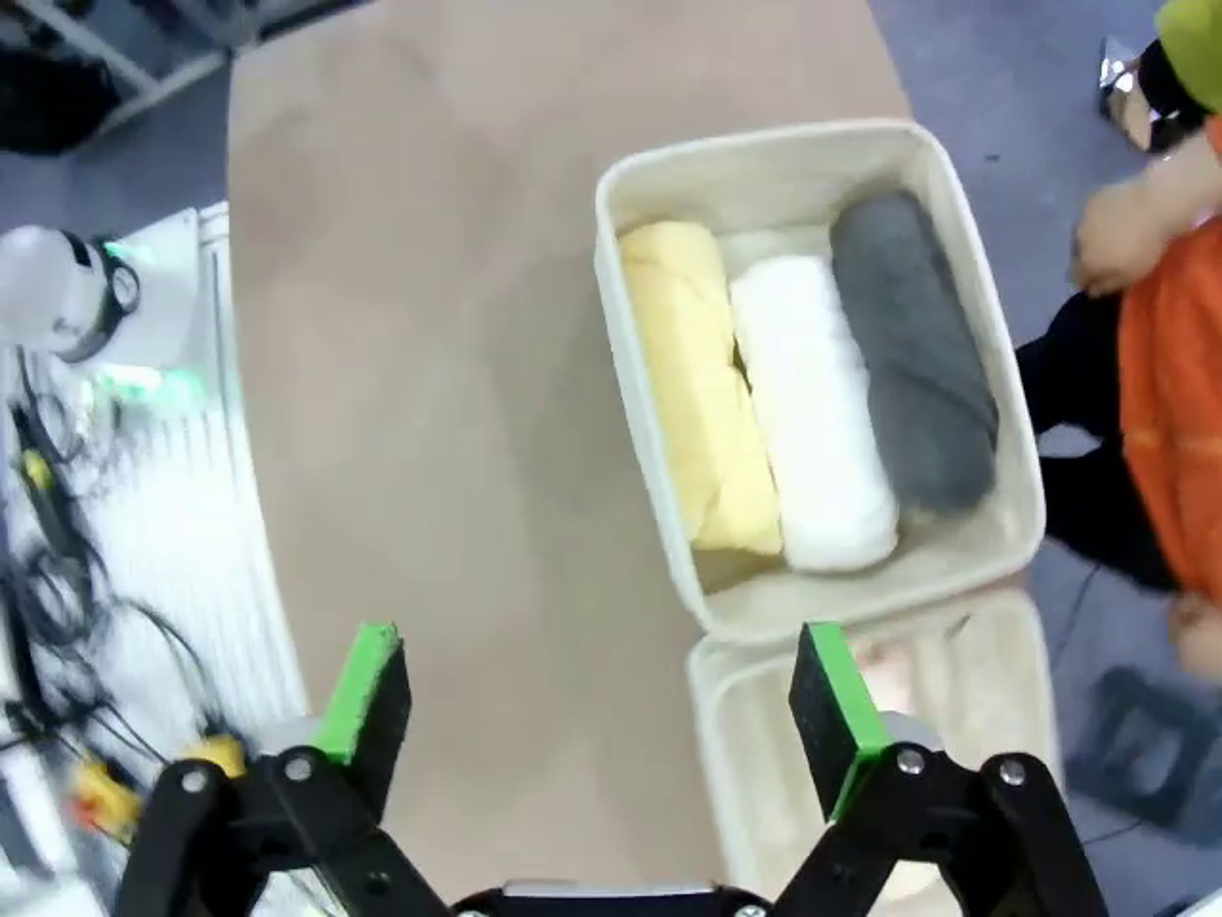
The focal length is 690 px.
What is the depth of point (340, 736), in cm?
9.9
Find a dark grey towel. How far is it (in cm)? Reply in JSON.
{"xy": [930, 400], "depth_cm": 37.6}
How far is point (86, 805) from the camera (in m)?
0.610
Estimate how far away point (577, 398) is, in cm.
50.5
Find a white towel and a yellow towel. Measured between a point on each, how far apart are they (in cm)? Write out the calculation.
White towel: pixel (799, 352), depth ≈ 42.2 cm
Yellow towel: pixel (673, 258), depth ≈ 42.4 cm
Offset across the image ≈ 9.9 cm
Depth offset = 42.4 - 42.2 = 0.2 cm
Distance = √(offset across the image² + depth offset²) = √(9.9² + 0.2²) = 9.9 cm
